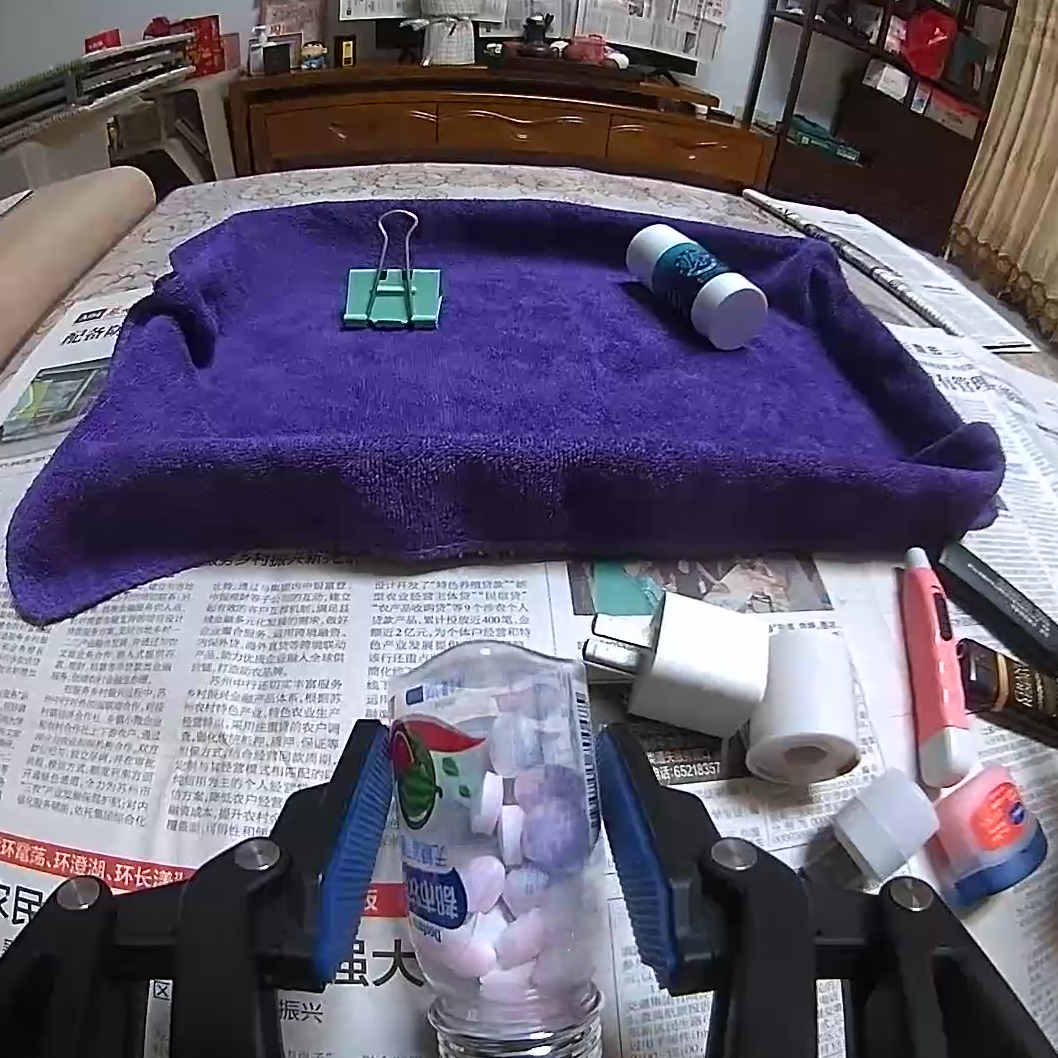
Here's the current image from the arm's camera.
Working up from the photo's lower edge, would the green binder clip be met later than the pink tube?
Yes
In standard image coordinates, where y grows downward, which of the white charger or the green binder clip has the smaller y value?
The green binder clip
If the picture were rotated 90 degrees clockwise, would the green binder clip appear below or above the white roll?
Above
Is the right half of the image free of the pink tube?
No
Of the green binder clip or the white roll, which would a right-moving sweep hit last?
The white roll
Which side of the white charger do I nudge, right or left, so it ends up closer to the middle of the image?
Right
